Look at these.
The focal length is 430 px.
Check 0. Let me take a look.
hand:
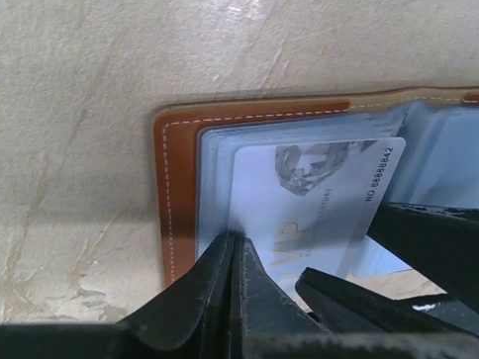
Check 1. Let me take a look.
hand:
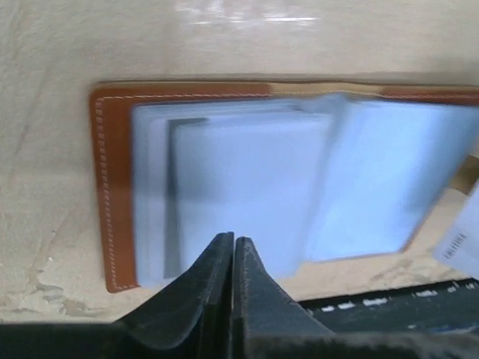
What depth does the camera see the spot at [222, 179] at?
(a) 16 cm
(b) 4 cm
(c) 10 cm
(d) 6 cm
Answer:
(a) 16 cm
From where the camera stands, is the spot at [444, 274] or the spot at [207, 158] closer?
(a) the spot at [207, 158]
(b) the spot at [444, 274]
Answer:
(a) the spot at [207, 158]
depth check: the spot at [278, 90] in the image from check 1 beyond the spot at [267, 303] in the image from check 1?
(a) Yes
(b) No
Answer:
(a) Yes
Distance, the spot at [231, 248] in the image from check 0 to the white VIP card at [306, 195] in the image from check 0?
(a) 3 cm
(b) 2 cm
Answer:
(a) 3 cm
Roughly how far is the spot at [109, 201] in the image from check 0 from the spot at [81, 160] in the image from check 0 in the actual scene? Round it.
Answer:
2 cm
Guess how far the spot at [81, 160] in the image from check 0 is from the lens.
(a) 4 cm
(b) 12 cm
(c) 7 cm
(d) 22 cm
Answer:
(b) 12 cm
